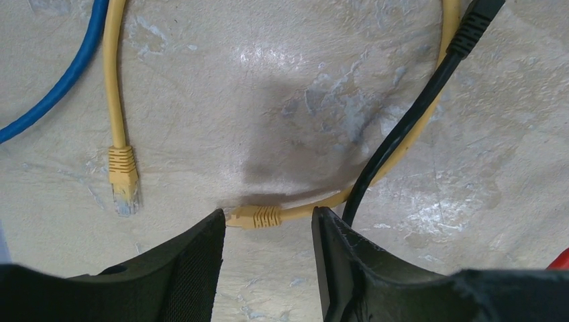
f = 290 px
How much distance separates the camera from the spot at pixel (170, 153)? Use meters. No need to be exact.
Around 0.17 m.
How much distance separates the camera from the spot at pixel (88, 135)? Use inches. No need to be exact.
7 in from the camera.
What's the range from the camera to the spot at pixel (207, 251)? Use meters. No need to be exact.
Close to 0.10 m.
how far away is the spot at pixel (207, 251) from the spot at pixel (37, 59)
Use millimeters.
Around 149 mm.
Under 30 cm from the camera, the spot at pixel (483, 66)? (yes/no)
Yes.
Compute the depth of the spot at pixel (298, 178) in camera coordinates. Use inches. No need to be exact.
About 6 in.
